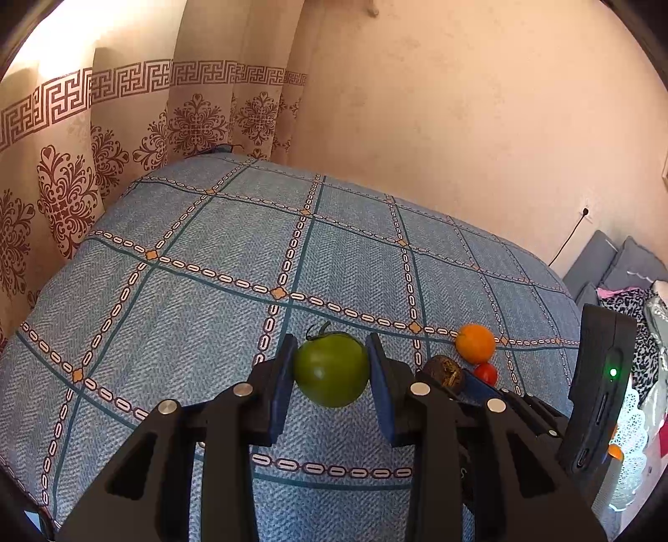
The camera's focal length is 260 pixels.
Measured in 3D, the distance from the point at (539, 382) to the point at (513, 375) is 48 mm.
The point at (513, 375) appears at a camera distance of 212 mm.
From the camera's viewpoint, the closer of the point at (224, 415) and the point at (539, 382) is the point at (224, 415).
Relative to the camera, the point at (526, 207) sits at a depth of 937 mm.
